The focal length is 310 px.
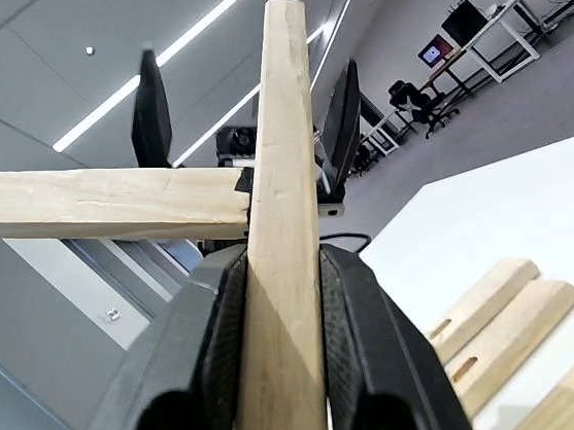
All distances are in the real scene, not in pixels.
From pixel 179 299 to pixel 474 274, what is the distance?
0.41 m

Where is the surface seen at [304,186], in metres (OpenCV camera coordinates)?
(0.006, -0.010, 0.106)

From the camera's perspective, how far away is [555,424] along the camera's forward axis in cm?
17.4

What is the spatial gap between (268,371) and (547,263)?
0.35m

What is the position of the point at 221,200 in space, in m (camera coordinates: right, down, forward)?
(-0.028, -0.006, 0.133)

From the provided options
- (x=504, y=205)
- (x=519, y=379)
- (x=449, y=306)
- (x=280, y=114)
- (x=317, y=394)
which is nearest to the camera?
(x=317, y=394)

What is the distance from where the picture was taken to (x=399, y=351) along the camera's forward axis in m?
0.06

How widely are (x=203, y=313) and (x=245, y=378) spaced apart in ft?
0.07

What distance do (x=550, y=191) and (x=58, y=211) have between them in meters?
0.50

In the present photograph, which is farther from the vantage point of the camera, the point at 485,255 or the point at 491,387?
the point at 485,255

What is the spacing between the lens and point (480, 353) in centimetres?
26.0

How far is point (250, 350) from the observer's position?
75mm

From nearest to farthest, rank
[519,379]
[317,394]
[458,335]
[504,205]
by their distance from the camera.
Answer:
[317,394] → [519,379] → [458,335] → [504,205]

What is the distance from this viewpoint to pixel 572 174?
0.39 m

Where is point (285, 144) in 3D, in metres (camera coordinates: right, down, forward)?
(0.000, -0.026, 0.117)

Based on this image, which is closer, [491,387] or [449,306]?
[491,387]

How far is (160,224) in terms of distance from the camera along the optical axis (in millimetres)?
126

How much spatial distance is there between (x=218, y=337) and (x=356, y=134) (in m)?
0.16

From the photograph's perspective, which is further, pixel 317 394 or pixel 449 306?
pixel 449 306

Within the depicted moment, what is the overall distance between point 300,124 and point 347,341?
0.284 ft

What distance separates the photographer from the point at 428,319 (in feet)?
1.23

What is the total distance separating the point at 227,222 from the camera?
0.417 feet

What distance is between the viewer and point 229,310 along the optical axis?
0.07 meters
